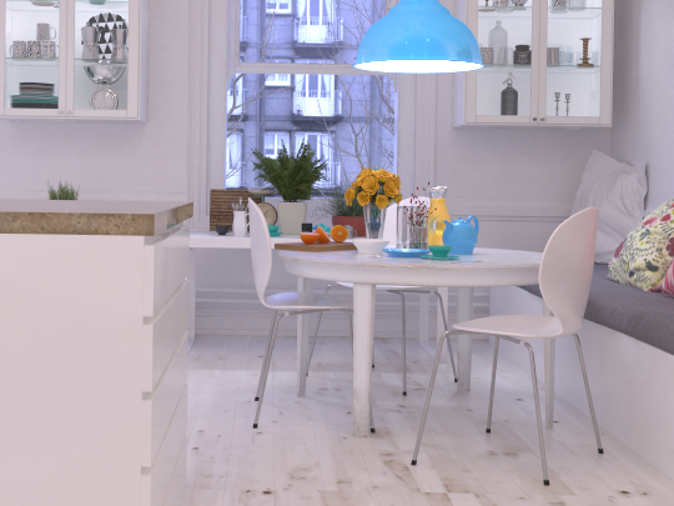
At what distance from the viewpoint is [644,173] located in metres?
6.00

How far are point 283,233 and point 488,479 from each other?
2701 mm

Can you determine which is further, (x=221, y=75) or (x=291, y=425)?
(x=221, y=75)

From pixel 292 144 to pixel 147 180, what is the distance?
137 inches

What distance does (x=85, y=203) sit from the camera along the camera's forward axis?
3.07m

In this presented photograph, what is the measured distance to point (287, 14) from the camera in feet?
21.7

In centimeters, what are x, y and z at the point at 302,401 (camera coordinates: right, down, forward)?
(-14, 61, 462)

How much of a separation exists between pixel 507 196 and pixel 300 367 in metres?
2.39

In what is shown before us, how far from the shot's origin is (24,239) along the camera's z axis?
224cm

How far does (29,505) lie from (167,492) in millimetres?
499

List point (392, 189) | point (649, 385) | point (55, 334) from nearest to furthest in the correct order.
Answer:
point (55, 334)
point (649, 385)
point (392, 189)

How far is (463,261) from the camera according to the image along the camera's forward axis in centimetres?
406

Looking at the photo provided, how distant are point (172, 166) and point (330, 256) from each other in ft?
8.34

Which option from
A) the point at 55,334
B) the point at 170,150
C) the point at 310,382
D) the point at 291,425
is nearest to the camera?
the point at 55,334

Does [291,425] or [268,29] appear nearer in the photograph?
[291,425]

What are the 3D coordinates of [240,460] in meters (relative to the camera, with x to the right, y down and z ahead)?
(-0.32, 0.67, 3.64)

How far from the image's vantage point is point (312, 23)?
261 inches

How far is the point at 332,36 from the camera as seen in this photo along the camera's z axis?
6.63m

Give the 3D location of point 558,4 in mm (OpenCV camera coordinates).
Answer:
(1222, -1375, 6157)

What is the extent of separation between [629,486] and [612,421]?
71cm

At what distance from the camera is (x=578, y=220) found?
11.6 feet

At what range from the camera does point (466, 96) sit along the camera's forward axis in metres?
6.16

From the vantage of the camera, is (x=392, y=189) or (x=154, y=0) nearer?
(x=392, y=189)
